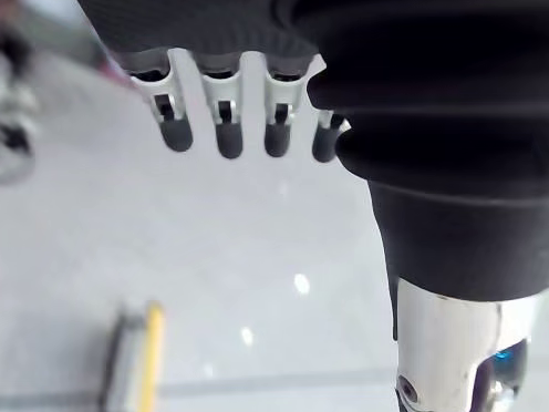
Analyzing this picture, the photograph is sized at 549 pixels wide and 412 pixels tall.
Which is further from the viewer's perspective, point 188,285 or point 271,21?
point 188,285

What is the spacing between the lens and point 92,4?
0.06 m

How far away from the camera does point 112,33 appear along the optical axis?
0.07 m

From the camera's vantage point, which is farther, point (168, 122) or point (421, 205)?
point (168, 122)

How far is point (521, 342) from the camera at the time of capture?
0.211 feet

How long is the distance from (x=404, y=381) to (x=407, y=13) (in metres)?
0.08

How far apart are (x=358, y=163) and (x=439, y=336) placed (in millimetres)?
38

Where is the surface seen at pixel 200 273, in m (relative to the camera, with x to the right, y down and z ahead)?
(-0.144, 0.133, 0.648)

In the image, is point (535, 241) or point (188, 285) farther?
point (188, 285)

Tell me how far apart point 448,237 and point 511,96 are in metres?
0.02

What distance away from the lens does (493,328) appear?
61 millimetres

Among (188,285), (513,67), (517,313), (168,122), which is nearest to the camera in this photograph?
(513,67)

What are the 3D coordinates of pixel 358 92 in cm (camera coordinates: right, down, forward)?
(1.3, -1.7, 5.2)

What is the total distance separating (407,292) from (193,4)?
67 mm

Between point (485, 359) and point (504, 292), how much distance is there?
0.055ft

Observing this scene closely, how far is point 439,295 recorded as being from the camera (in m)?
0.06

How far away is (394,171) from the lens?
0.05 metres

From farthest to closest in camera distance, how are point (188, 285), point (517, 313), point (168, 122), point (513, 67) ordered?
point (188, 285)
point (168, 122)
point (517, 313)
point (513, 67)

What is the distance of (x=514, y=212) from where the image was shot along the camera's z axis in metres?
0.05

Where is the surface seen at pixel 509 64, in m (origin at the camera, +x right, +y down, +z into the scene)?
(0.027, -0.016, 0.040)

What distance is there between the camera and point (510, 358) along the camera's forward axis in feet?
0.21

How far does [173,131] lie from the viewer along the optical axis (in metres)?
0.16

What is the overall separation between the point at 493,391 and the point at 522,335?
0.01m
